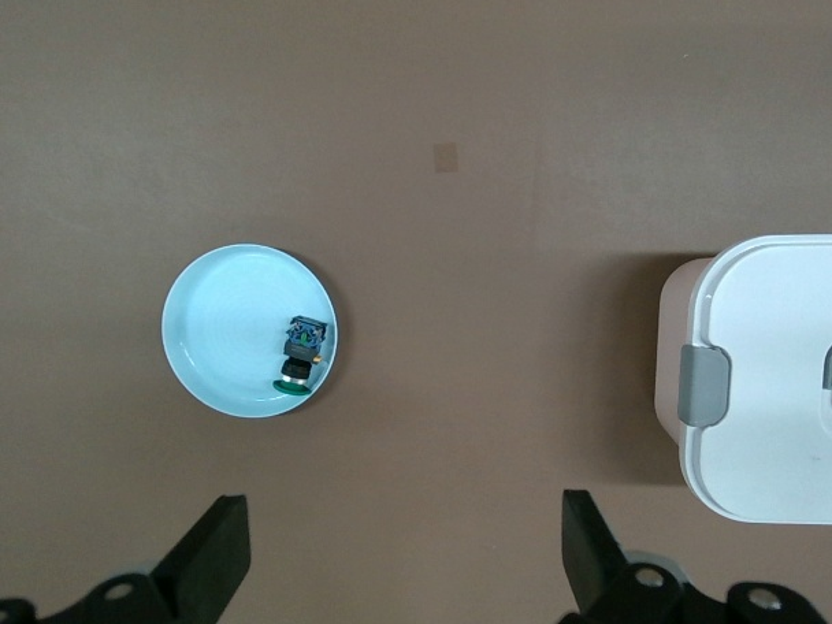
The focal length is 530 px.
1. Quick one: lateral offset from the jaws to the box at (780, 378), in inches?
Right by 11.0 in.
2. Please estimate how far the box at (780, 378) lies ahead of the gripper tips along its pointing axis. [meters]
0.254 m.
